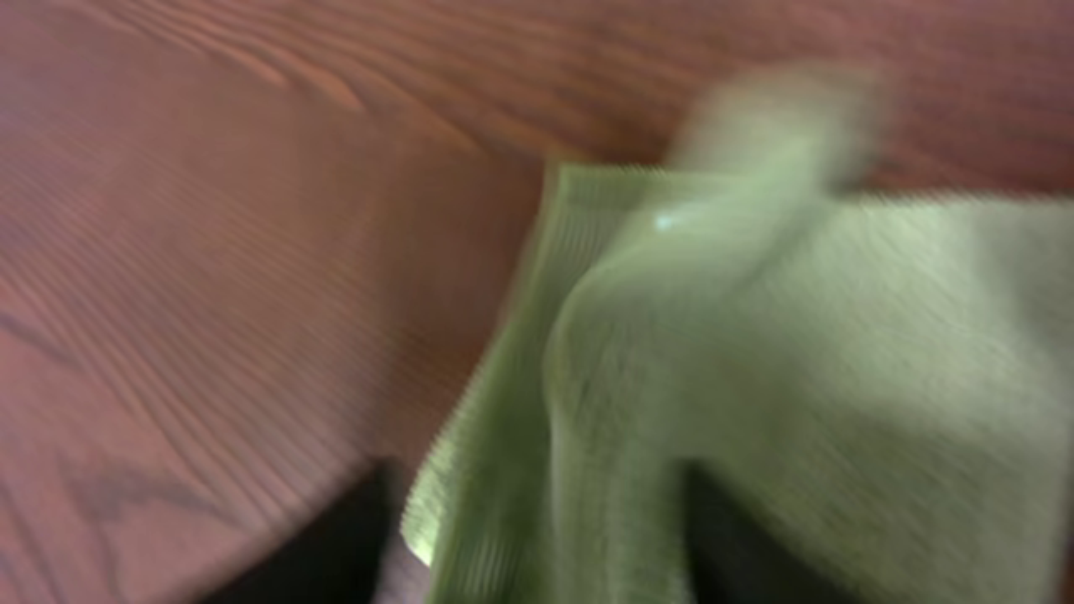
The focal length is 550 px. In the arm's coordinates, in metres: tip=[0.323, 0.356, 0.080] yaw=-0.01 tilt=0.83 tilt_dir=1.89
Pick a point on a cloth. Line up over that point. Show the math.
Cloth: at (781, 329)
Spot straight below the gripper: (621, 498)
Error right in the picture: about 0.053 m
Error up in the picture: about 0.050 m
Picture right, in the arm's axes = (cos(yaw), sin(yaw)) = (cos(-0.01), sin(-0.01)) = (1.000, -0.010)
Picture up, in the arm's axes = (-sin(yaw), cos(yaw)) = (0.010, 1.000)
Move = error right * picture right + error up * picture up = 0.053 * (1.000, -0.010) + 0.050 * (0.010, 1.000) = (0.053, 0.049) m
Goal = tip + move = (0.323, 0.356) + (0.053, 0.049) = (0.376, 0.405) m
Length of the move = sqrt(0.053^2 + 0.049^2) = 0.072 m
Lined up to begin with (within 0.02 m)? 0.072 >= 0.02, so no
